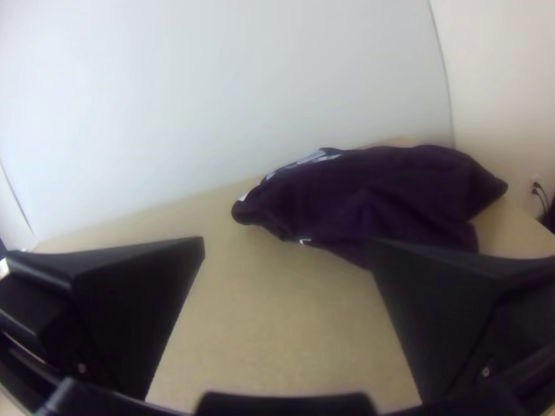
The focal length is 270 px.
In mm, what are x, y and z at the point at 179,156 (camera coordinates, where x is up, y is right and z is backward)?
(141, -280, -713)

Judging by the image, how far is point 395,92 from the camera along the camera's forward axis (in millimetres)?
639

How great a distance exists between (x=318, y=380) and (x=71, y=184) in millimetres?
989

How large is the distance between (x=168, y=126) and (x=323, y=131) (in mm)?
431

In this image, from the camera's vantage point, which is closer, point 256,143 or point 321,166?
point 321,166

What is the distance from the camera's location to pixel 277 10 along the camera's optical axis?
20.87 inches

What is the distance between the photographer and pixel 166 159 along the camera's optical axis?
71.5 centimetres

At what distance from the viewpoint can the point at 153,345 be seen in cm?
7.1

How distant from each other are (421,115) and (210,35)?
2.103 ft

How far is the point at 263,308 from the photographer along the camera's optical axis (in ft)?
0.826

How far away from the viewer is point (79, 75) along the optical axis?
22.38 inches

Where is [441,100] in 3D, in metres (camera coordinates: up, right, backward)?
(0.318, 0.505, -0.651)

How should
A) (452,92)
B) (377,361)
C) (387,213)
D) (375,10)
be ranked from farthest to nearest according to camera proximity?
(452,92)
(375,10)
(387,213)
(377,361)

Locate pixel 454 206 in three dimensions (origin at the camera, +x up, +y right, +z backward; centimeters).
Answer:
(-0.3, 15.5, -19.6)

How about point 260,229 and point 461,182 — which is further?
point 260,229

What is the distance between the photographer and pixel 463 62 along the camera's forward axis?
1.733 ft

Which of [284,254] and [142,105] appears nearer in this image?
[284,254]

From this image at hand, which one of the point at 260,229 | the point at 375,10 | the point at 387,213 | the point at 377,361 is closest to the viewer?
the point at 377,361

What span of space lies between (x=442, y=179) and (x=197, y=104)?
0.616 m

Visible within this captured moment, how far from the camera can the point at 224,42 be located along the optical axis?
56.7 centimetres

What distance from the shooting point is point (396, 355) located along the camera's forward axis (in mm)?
163

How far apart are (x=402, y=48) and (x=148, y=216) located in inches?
31.25

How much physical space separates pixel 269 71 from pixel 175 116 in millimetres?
283
